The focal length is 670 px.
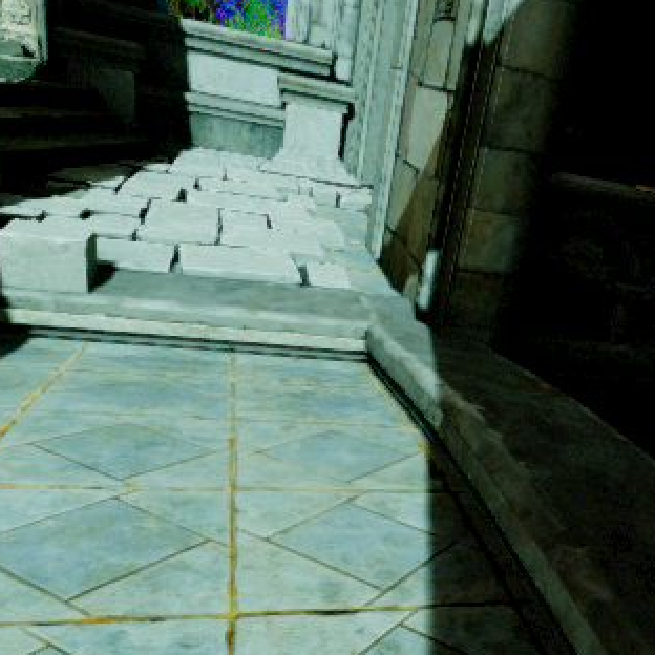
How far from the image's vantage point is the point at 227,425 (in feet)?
11.1

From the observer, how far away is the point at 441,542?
2.42 meters

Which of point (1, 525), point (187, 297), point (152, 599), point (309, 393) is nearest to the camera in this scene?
point (152, 599)

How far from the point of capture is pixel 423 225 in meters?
5.43

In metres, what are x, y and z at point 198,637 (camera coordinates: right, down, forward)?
(-0.35, 0.87, 1.87)

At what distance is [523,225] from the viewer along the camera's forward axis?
4.73 m

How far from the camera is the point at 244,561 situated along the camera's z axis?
2.22 m

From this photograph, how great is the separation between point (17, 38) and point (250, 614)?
8906 mm

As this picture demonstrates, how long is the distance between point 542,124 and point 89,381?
10.5 feet

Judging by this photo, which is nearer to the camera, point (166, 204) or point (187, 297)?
point (187, 297)

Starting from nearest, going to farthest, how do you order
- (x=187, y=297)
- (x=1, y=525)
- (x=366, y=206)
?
(x=1, y=525) → (x=187, y=297) → (x=366, y=206)

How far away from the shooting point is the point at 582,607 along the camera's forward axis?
1.66 m

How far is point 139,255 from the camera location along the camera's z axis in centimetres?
558

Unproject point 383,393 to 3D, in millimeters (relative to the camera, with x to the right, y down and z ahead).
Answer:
(374, 434, 4282)

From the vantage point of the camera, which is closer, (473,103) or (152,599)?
(152,599)

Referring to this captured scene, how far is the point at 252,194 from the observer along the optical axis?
27.0 feet

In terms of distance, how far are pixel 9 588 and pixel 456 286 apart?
11.6 ft

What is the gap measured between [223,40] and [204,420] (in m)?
7.39

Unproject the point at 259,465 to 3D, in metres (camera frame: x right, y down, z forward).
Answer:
(-0.28, 0.61, 2.96)

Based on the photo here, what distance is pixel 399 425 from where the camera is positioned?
3.63m

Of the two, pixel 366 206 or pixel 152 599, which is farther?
pixel 366 206

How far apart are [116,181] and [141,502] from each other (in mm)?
5752

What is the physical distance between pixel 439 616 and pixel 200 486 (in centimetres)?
114
